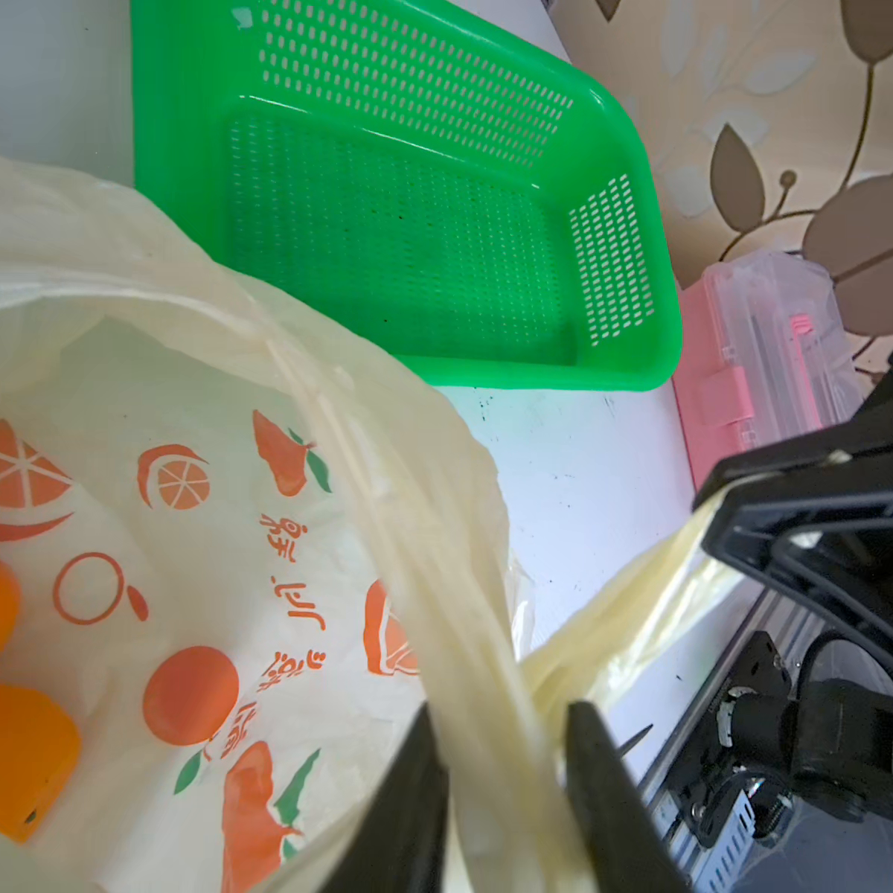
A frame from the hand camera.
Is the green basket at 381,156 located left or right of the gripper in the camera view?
left
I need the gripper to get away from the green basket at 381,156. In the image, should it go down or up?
down
